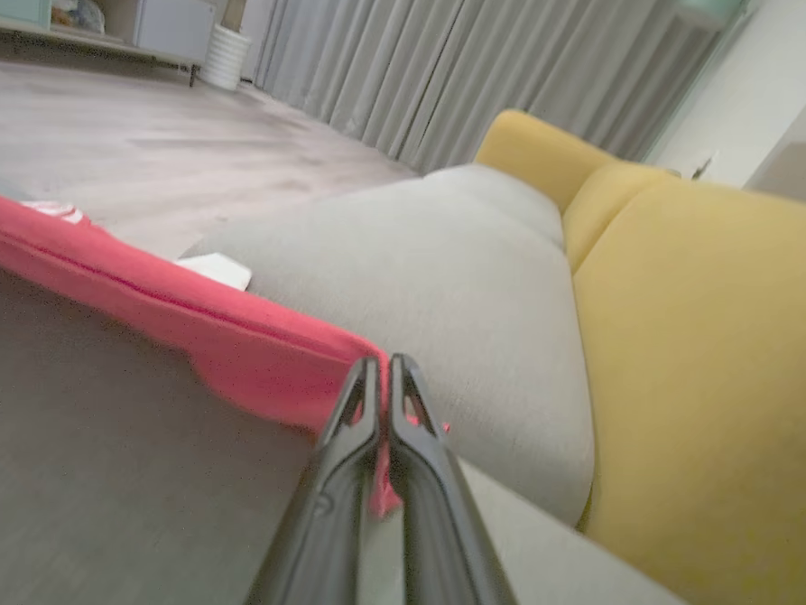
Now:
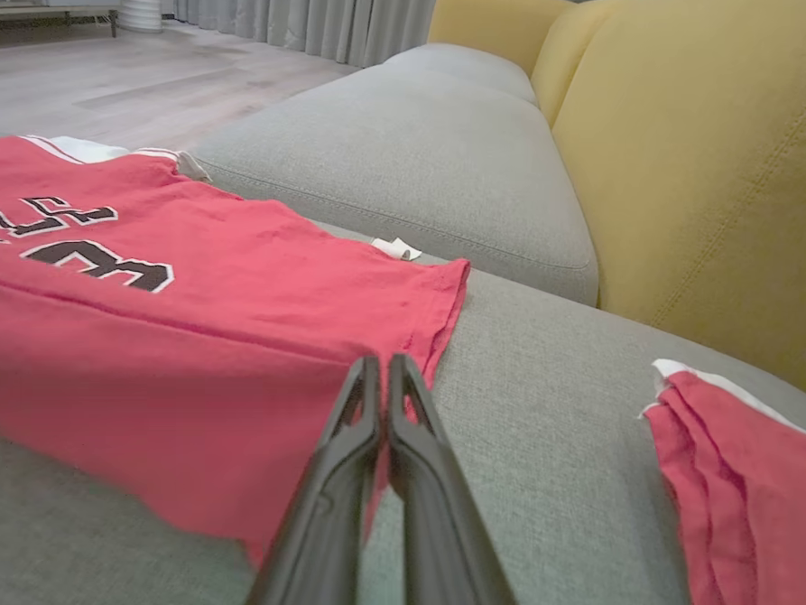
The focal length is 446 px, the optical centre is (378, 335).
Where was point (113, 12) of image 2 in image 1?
[196, 65]
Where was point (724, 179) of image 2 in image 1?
[746, 425]
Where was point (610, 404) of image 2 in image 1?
out of view
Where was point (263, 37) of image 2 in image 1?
[326, 119]
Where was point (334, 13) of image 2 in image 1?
[395, 114]
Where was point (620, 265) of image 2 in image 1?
[618, 470]
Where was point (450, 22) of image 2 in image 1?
[497, 149]
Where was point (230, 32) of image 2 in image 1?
[298, 108]
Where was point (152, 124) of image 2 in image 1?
[195, 176]
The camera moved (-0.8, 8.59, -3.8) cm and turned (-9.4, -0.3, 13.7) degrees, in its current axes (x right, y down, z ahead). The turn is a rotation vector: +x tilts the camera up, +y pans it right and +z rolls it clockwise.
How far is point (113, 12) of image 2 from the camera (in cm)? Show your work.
Match in image 1: (196, 65)
Lens distortion: too large to triangulate
Depth by eye ~ 241.2 cm
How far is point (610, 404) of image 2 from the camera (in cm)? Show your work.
Match in image 1: out of view, so can't triangulate
Depth by eye ~ 25.4 cm
